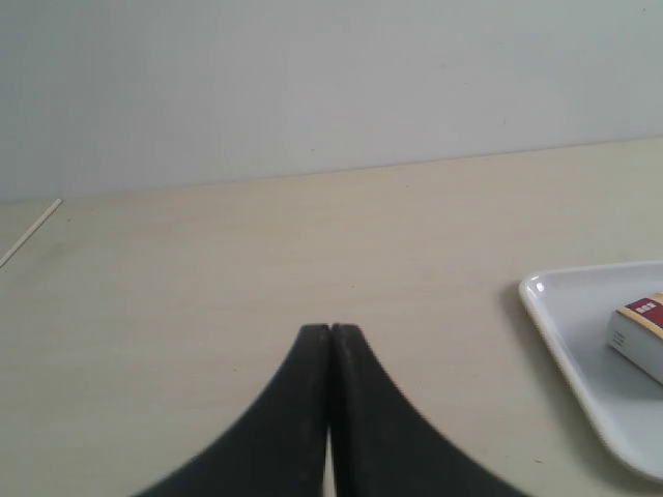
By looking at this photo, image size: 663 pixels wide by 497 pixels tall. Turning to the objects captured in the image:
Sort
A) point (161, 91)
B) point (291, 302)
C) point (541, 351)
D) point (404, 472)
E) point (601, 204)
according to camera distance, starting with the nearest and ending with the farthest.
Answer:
1. point (404, 472)
2. point (541, 351)
3. point (291, 302)
4. point (601, 204)
5. point (161, 91)

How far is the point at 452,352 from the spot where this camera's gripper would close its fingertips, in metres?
0.286

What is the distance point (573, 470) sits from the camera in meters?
0.293

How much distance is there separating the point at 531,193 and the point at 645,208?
0.111 metres

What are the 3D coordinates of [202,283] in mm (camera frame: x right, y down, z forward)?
(-125, 57, 503)

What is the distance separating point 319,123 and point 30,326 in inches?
15.53

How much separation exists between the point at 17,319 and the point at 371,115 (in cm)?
45.3

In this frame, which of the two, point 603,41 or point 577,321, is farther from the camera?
point 603,41

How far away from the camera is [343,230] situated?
0.560 metres

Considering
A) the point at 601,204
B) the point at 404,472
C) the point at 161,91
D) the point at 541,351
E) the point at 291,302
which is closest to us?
the point at 404,472

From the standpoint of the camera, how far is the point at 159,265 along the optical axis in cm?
54.2

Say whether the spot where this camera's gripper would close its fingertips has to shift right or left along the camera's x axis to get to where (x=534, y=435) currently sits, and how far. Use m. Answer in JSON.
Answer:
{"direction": "right", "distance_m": 0.124}

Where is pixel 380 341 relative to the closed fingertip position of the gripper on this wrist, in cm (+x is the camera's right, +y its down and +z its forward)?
(3.9, 6.0, 28.3)

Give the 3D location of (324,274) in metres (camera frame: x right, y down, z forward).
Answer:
(-0.005, 0.048, 0.490)

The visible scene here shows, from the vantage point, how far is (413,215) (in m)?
0.571

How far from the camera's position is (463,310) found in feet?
1.391

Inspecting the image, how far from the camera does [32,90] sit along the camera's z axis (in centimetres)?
62.7

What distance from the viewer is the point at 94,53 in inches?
23.81

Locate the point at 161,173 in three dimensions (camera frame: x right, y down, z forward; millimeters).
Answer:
(-230, -71, 697)

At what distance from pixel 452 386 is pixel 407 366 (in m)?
0.036

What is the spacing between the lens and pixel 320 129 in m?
0.668

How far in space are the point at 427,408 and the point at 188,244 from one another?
0.336 m

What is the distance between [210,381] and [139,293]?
0.516 ft

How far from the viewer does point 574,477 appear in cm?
29.0

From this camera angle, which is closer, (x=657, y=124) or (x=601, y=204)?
(x=601, y=204)

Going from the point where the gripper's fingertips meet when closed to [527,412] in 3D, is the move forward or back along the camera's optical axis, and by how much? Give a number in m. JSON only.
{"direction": "forward", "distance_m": 0.211}

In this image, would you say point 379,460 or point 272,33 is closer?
point 379,460
